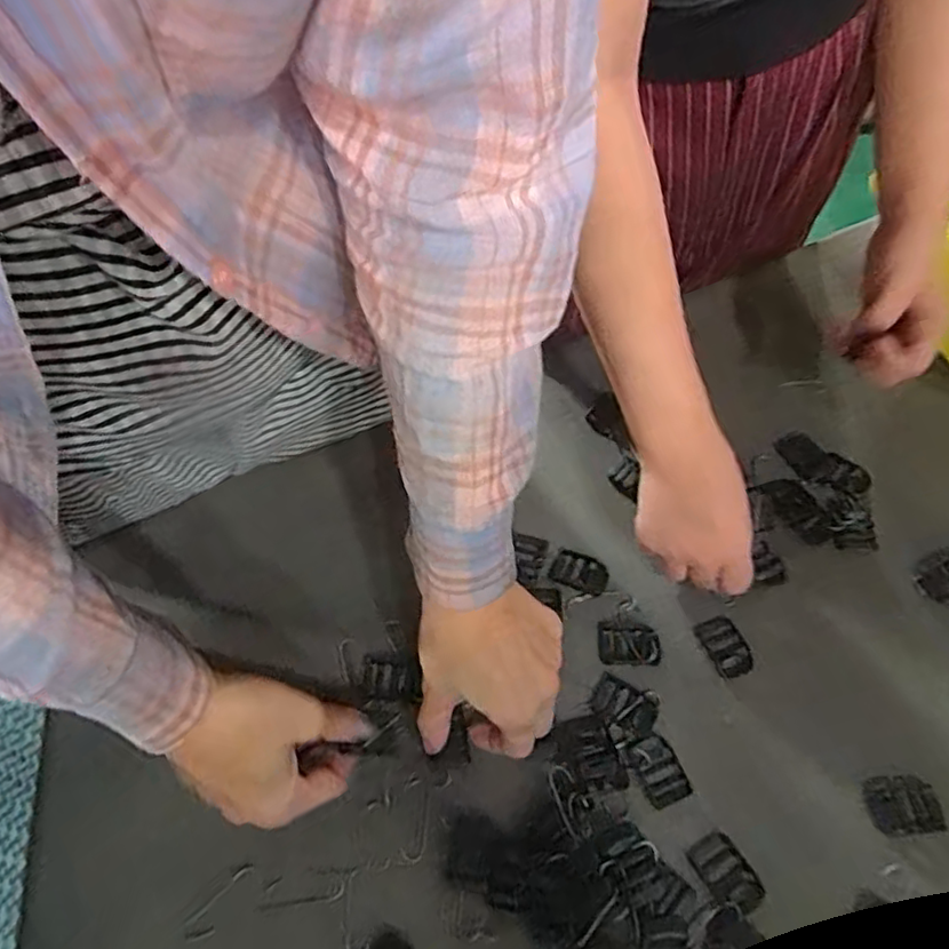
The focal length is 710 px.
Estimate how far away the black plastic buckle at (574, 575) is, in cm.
49.8
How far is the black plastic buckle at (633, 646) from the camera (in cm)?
46.8
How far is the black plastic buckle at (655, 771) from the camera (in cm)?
42.6
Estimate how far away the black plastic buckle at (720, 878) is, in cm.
39.9
